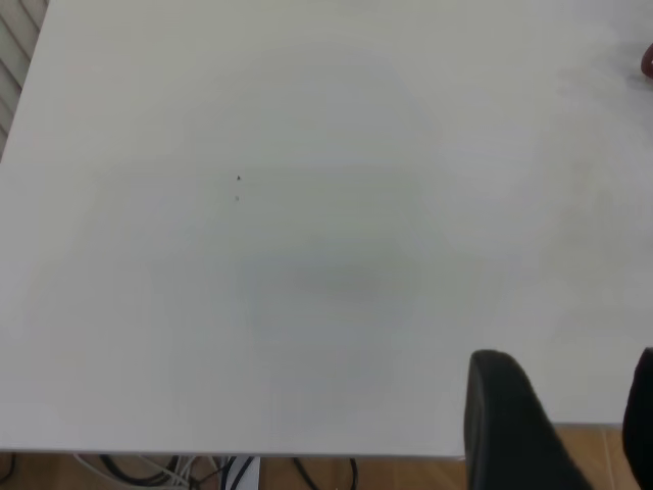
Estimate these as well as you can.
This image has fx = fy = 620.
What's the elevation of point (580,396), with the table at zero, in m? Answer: 0.000
